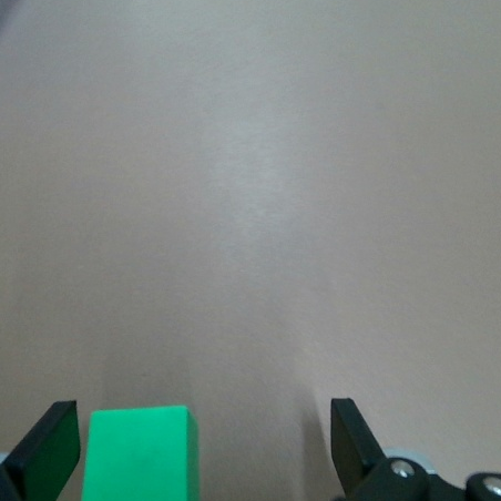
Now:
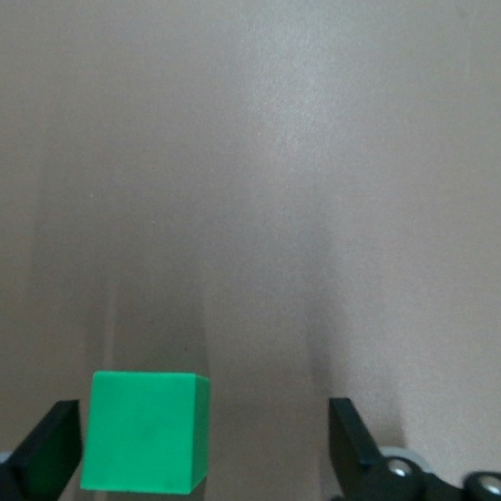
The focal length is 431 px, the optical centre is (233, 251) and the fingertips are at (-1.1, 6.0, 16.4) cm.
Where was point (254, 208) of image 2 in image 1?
[229, 266]
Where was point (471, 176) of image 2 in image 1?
[408, 225]
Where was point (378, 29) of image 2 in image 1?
[316, 119]
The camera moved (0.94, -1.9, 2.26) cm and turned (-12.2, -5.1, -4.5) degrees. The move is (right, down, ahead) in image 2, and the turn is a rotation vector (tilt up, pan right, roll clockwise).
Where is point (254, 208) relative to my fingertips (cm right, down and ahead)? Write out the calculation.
Same point in image 1: (229, 266)
Lens distortion: small
Corrected for the turn = (229, 266) rotated by (12.2, 5.1, 4.5) degrees = (270, 174)
Disparity in y = 174 − 208 = -34 px
Pixels from centre = 174 − 251 = -77 px
Depth = (focal length × move down − pixels from centre × move ahead) ÷ disparity = (431 × (-1.9) − (-77) × 2.26) ÷ (-34) = (-818.9 − (-174.02)) ÷ (-34) = -644.88 ÷ (-34) = 19.0 cm
Right of the camera = (x − centre x) × depth ÷ focal length = (254 − 233) × 19.0 ÷ 431 = 0.9 cm
Down from the camera = (y − centre y) × depth ÷ focal length = (208 − 251) × 19.0 ÷ 431 = -1.9 cm
From the fingertips = (right, down, depth) − fingertips = (0.9, -1.9, 19.0) − (-1.1, 6.0, 16.4) = (2.0, -7.9, 2.6) cm
Would the fingertips close on that exact spot? no
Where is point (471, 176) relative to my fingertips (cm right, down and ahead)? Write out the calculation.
Same point in image 1: (408, 225)
Lens distortion: small
Corrected for the turn = (408, 225) rotated by (12.2, 5.1, 4.5) degrees = (467, 144)
Disparity in y = 144 − 176 = -32 px
Pixels from centre = 144 − 251 = -107 px
Depth = (focal length × move down − pixels from centre × move ahead) ÷ disparity = (431 × (-1.9) − (-107) × 2.26) ÷ (-32) = (-818.9 − (-241.82)) ÷ (-32) = -577.08 ÷ (-32) = 18.0 cm
Right of the camera ≈ 10.1 cm
Down from the camera ≈ -3.1 cm
From the fingertips = (right, down, depth) − fingertips = (10.1, -3.1, 18.0) − (-1.1, 6.0, 16.4) = (11.2, -9.1, 1.6) cm
Would the fingertips close on that exact spot? no
